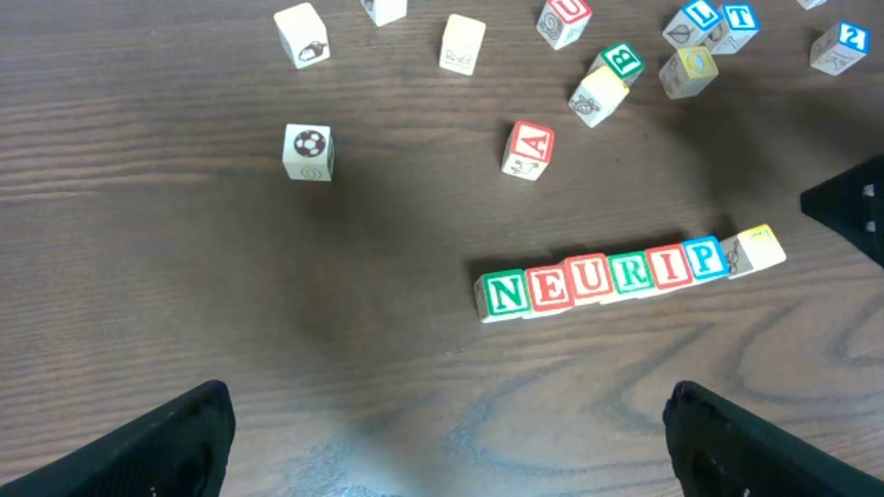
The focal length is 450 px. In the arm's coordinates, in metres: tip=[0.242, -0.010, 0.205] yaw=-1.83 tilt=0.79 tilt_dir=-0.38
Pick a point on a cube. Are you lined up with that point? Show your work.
Cube: pixel (308, 147)
Spot straight below the gripper: (403, 403)
Offset right in the picture ≈ -0.073 m
Offset up in the picture ≈ 0.166 m
Picture right, in the arm's axes = (cos(yaw), sin(yaw)) = (cos(-1.83), sin(-1.83)) = (-0.256, -0.967)
Picture up, in the arm's axes = (-sin(yaw), cos(yaw)) = (0.967, -0.256)
Move = offset right × picture right + offset up × picture up = -0.073 × (-0.256, -0.967) + 0.166 × (0.967, -0.256) = (0.179, 0.028) m
New position = tip + move = (0.242, -0.010) + (0.179, 0.028) = (0.421, 0.018) m
Distance to move = √(0.179² + 0.028²) = 0.181 m
Lined up (within 0.02 m)? 0.181 ≥ 0.02, so no
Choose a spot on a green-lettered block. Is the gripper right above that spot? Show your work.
Green-lettered block: pixel (502, 289)
Spot straight below the gripper: (403, 403)
Offset right in the picture ≈ 0.062 m
Offset up in the picture ≈ 0.072 m
Picture right, in the arm's axes = (cos(yaw), sin(yaw)) = (cos(-1.83), sin(-1.83)) = (-0.256, -0.967)
Picture up, in the arm's axes = (-sin(yaw), cos(yaw)) = (0.967, -0.256)
Move = offset right × picture right + offset up × picture up = 0.062 × (-0.256, -0.967) + 0.072 × (0.967, -0.256) = (0.054, -0.078) m
New position = tip + move = (0.242, -0.010) + (0.054, -0.078) = (0.296, -0.088) m
Distance to move = √(0.054² + (-0.078)²) = 0.095 m
Lined up (within 0.02 m)? 0.095 ≥ 0.02, so no
